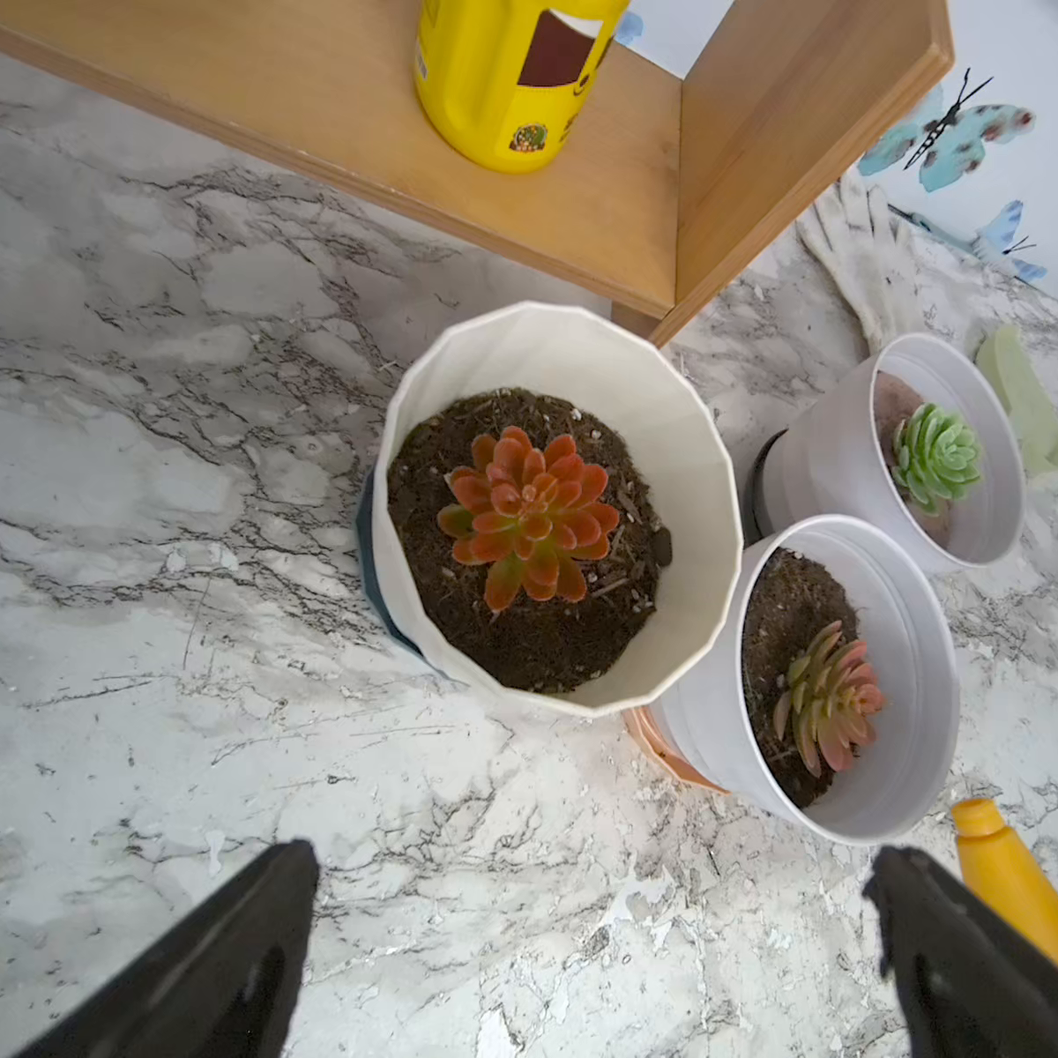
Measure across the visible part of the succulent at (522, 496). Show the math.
Real size ≈ 6.0 cm
Edges: (504, 430), (550, 598)
Apparent size = √((550 - 504)² + (598 - 430)²) = 174 px
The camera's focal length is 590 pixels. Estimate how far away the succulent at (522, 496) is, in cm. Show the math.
Distance = focal length × real size / apparent size = 590 × 6.0 / 174 = 20.3 cm
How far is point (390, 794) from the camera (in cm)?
27.2
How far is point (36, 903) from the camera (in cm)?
21.3
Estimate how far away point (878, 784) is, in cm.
27.8
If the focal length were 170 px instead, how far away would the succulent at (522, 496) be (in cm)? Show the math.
Distance = focal length × real size / apparent size = 170 × 6.0 / 174 = 5.9 cm
